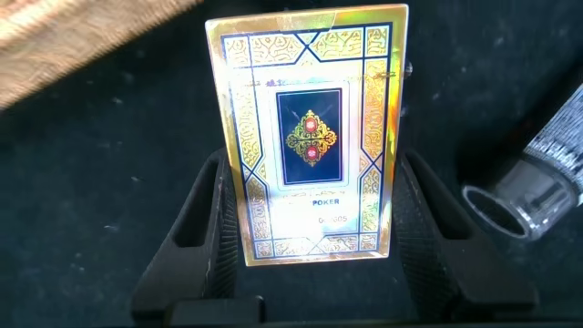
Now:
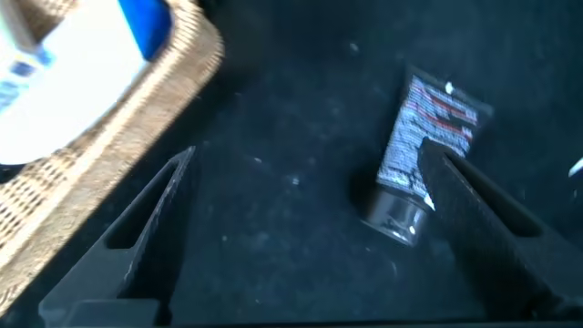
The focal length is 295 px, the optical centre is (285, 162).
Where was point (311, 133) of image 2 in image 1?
[461, 58]
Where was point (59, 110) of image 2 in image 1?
out of view
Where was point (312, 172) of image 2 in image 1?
[435, 110]
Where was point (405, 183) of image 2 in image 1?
[571, 166]
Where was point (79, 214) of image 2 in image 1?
[97, 41]
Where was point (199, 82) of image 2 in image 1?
out of view
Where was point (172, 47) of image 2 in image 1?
out of view
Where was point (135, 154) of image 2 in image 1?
out of view
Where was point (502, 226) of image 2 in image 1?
on the gripper
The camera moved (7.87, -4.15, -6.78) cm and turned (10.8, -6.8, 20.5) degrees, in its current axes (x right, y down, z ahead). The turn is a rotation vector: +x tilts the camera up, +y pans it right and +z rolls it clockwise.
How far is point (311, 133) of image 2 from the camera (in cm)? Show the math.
In image 1: (461, 58)
Lens distortion: small
Without the rotation = (461, 58) rotated by (-10.8, 6.8, -20.5) degrees = (458, 51)
Disparity in x = 458 - 311 = 147 px
Pixels from centre = 458 - 285 = 173 px
Depth = (focal length × move right - pixels from centre × move ahead) / disparity = (295 × 7.87 - 173 × (-6.78)) / 147 = (2321.65 - (-1172.94)) / 147 = 3494.59 / 147 = 23.8 cm
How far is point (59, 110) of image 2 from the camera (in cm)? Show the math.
In image 1: out of view, so can't triangulate
Depth ≈ 21.1 cm
